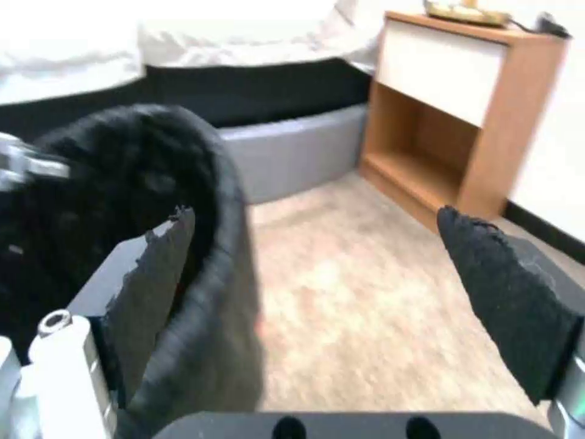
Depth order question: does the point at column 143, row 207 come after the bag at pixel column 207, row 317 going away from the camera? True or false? True
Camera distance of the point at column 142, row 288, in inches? 3.3 inches
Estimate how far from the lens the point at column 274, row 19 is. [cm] 76.4 centimetres
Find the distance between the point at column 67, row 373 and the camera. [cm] 6.1 centimetres
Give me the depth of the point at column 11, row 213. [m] 0.279 metres
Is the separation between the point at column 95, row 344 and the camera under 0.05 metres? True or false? False
